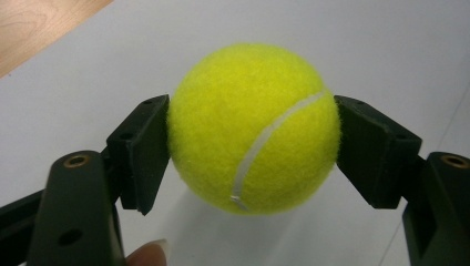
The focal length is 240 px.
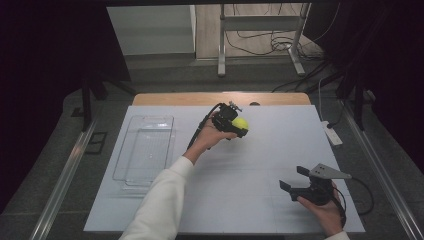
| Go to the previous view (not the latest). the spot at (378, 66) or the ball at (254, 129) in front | ball at (254, 129) |
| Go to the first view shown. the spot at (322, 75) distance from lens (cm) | 21 |
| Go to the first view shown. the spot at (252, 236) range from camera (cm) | 16 |
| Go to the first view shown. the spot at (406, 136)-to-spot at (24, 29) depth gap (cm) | 16 |
